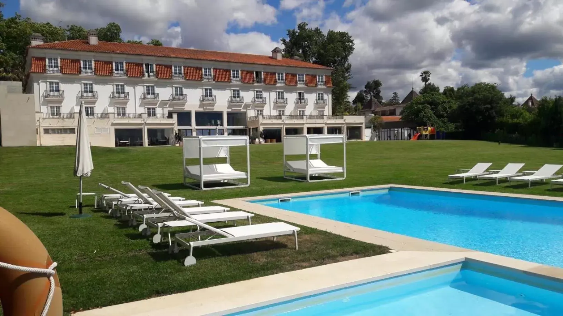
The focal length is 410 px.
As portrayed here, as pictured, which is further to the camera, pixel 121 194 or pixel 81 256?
pixel 121 194

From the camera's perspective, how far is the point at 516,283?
17.3 feet

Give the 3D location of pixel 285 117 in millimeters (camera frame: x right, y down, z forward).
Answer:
(531, -5038, 50625)

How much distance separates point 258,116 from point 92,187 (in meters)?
34.2

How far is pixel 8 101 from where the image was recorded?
29.5 meters

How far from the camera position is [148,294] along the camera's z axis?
470 cm

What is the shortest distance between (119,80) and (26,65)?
11.6 meters

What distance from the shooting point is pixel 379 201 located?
1355 cm

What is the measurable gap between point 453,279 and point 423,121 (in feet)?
199

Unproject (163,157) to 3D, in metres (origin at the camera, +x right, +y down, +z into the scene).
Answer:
(-7.68, -0.03, 26.69)

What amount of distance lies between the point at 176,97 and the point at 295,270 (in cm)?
4493

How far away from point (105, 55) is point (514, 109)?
50.1 meters

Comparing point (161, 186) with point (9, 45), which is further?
point (9, 45)

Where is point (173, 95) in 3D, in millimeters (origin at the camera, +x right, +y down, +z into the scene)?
(-12571, -7342, 47906)

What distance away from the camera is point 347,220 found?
10578 mm

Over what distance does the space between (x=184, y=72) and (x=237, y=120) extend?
8694 mm

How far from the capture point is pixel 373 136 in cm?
6331

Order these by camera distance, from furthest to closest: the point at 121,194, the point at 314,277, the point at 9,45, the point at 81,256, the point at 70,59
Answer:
the point at 9,45
the point at 70,59
the point at 121,194
the point at 81,256
the point at 314,277

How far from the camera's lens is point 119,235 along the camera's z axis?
757 cm

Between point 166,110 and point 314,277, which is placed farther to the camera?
point 166,110

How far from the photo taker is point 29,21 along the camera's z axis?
53562 mm

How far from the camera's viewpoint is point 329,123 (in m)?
52.9

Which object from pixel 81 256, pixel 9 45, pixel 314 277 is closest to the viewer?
pixel 314 277
